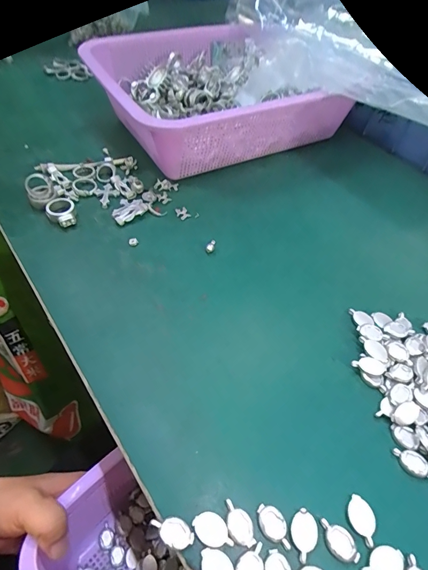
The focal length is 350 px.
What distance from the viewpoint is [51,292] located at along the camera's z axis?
0.285 m

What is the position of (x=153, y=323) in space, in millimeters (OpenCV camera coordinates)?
(-47, 30, 273)

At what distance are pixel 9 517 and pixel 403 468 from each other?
11.04 inches

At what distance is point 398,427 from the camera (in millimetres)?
230

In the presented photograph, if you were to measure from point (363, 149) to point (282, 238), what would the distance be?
0.727 feet

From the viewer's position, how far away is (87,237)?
324 mm

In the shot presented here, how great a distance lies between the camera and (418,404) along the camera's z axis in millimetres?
239

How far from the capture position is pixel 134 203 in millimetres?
352

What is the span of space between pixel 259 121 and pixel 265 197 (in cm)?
7.7

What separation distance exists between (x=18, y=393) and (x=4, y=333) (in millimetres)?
235

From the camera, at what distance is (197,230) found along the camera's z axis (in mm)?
340

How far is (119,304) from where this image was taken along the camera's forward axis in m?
0.282

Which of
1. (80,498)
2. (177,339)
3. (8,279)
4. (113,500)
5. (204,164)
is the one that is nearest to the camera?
(177,339)

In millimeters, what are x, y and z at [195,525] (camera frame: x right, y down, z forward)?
(-10, 130, 189)

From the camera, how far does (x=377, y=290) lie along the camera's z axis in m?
0.308

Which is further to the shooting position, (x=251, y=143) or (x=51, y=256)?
(x=251, y=143)

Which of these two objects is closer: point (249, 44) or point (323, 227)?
point (323, 227)

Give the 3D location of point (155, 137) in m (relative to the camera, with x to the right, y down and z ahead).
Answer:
(-0.055, -0.139, 0.331)

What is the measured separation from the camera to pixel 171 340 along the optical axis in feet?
0.871

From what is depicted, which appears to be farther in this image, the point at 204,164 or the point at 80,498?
the point at 204,164

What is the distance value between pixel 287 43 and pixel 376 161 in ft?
0.667

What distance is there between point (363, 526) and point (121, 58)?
51.6 centimetres

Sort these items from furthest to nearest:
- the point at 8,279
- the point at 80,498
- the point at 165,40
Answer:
the point at 8,279 > the point at 165,40 > the point at 80,498
